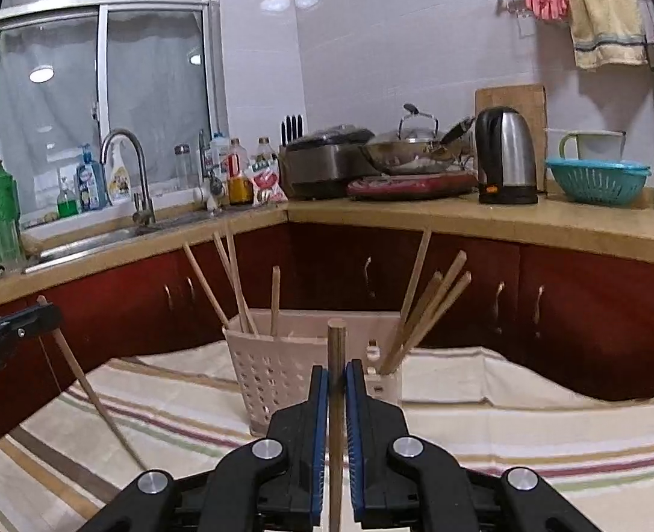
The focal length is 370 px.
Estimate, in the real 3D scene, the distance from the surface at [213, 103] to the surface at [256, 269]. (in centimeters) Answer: 100.3 cm.
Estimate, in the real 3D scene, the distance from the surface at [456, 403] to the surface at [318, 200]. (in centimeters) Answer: 90.0 cm.
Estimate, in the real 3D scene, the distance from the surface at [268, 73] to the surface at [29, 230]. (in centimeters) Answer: 128.8 cm.
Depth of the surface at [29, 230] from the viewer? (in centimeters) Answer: 103.9 cm.
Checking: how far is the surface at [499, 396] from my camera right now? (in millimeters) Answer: 446 mm.
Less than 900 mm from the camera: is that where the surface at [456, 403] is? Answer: Yes.
